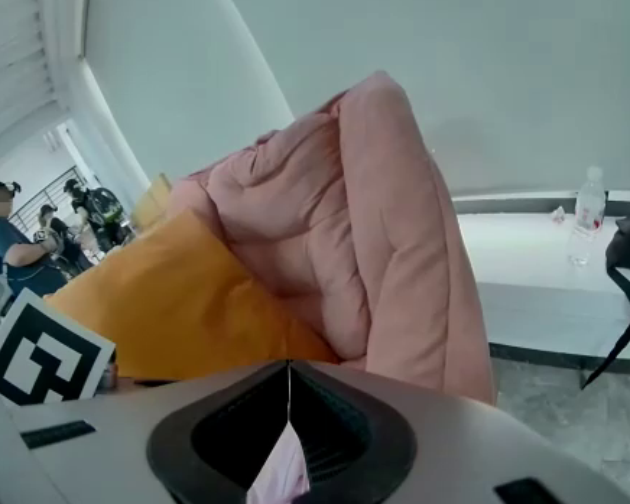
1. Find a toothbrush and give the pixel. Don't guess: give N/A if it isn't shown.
N/A
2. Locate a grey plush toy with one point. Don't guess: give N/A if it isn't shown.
N/A
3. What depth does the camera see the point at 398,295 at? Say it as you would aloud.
twenty-five centimetres
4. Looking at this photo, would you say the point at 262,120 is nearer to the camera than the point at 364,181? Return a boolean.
false
